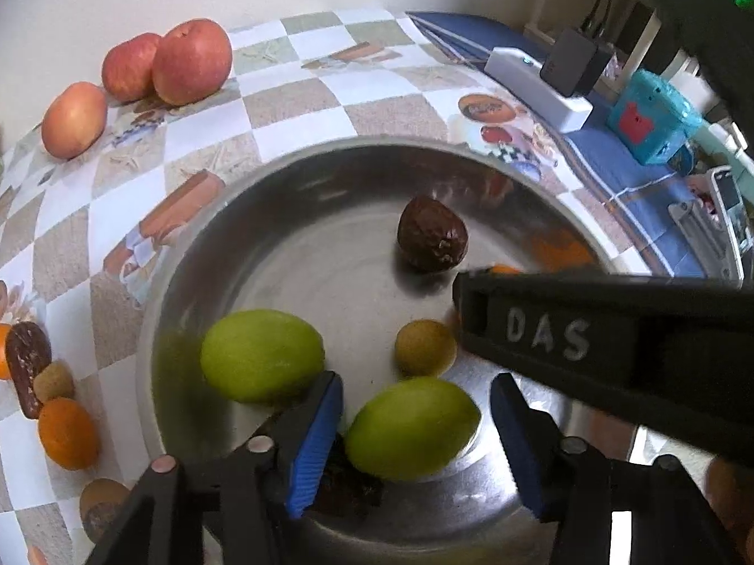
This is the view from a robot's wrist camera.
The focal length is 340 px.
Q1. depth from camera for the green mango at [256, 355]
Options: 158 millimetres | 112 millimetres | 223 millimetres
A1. 112 millimetres

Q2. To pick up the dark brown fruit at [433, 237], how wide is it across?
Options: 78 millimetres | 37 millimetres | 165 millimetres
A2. 37 millimetres

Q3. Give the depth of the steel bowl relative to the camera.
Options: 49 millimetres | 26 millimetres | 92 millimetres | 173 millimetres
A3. 173 millimetres

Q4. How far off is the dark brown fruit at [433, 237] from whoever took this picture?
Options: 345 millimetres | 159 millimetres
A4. 159 millimetres

